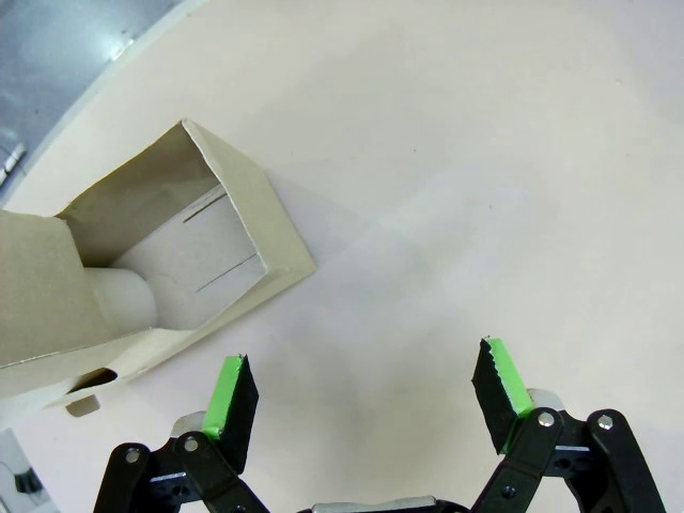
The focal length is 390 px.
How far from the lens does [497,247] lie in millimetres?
225

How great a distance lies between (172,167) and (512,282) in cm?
21.1

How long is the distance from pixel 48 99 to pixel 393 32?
6.095 ft

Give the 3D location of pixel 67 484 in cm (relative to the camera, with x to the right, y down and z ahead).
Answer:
(-26.9, 21.8, 26.6)

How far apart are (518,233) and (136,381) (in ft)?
0.946

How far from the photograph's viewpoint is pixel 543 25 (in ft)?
0.743

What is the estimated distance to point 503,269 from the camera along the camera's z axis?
224 mm

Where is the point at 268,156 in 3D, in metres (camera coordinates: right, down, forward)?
(-0.049, -0.071, 0.250)

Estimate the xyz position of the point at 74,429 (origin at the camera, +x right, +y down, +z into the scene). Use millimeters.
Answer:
(-239, 149, 265)

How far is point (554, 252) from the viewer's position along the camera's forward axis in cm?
22.0

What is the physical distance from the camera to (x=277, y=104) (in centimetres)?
25.1

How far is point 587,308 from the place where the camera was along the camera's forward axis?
21.4 cm

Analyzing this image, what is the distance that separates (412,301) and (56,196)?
315 millimetres

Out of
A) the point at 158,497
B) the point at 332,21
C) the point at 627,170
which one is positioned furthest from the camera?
the point at 332,21

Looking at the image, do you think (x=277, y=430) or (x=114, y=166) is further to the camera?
(x=114, y=166)

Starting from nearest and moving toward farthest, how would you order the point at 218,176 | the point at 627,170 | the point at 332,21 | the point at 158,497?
the point at 158,497, the point at 218,176, the point at 627,170, the point at 332,21

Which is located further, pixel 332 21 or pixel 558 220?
pixel 332 21

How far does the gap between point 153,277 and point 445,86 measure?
0.797 ft

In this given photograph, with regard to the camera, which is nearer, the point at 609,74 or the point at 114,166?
the point at 609,74

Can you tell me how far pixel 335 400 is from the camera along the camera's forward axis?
0.235 meters

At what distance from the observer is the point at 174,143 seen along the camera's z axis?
0.565 ft

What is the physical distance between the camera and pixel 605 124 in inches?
8.55

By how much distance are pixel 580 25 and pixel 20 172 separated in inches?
79.16
